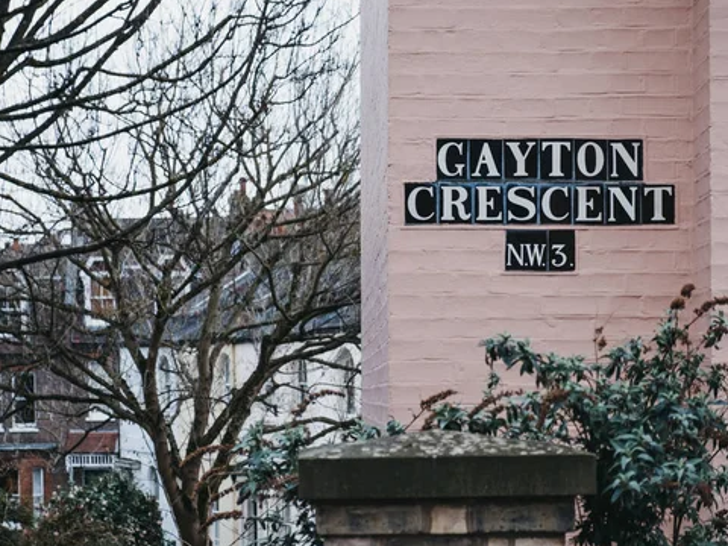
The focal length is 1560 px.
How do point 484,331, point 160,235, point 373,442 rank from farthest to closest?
1. point 160,235
2. point 484,331
3. point 373,442

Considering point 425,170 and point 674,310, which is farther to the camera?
point 425,170

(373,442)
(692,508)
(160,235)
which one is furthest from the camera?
(160,235)

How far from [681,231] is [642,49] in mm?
943

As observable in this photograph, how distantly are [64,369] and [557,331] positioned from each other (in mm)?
15751

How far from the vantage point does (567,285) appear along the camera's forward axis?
781cm

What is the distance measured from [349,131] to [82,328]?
4.80 m

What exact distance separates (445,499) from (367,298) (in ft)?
20.3

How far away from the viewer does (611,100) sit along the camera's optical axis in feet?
25.9

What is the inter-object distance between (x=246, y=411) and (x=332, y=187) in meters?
3.24

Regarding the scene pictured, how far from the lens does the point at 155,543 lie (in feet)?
72.8

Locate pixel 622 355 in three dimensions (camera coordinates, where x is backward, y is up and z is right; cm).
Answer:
(-609, -32, 101)

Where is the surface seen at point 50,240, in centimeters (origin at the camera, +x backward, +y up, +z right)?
(-2020, 42, -407)

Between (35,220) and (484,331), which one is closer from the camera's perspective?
(484,331)

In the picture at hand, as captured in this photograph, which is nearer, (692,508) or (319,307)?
(692,508)

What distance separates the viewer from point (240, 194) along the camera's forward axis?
20.7 metres

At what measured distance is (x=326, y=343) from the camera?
71.6ft

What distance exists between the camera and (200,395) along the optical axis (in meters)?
21.0

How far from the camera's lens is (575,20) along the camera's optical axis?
26.0 ft

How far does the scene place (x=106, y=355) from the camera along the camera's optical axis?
20.8m

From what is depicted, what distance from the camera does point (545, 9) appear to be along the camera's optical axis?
7.92 meters

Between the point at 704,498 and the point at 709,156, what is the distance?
2.64 metres

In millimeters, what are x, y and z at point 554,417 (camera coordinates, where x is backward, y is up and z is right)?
(-5784, -538, 706)
